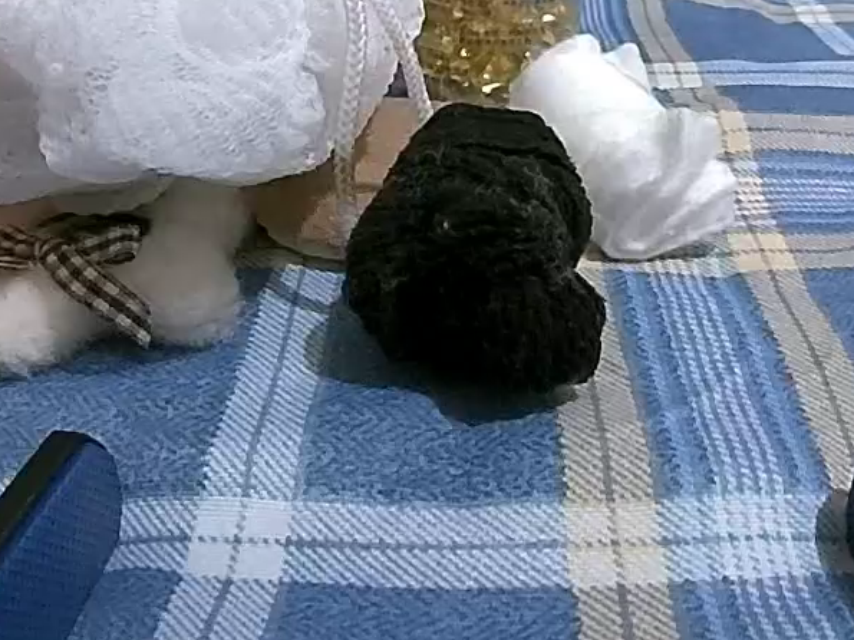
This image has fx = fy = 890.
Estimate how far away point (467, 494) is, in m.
0.11
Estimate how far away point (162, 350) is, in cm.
13.3
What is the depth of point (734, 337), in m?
0.14
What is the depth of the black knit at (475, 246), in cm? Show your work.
Real size ≈ 3.2 cm
Endpoints: (352, 236), (580, 256)
Size in pixels = √((580 - 352)² + (256 - 236)²) = 229 px
Distance = focal length × real size / size in pixels = 890 × 3.2 / 229 = 12.4 cm
